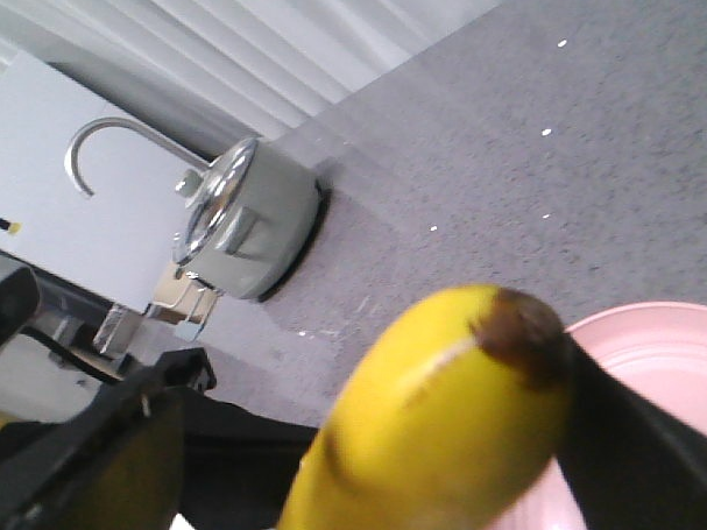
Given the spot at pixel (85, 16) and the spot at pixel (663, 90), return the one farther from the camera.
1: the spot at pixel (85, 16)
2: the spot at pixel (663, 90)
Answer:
1
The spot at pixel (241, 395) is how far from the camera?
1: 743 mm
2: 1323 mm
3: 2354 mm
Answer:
1
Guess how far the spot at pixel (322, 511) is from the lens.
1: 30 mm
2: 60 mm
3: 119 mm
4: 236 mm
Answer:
3
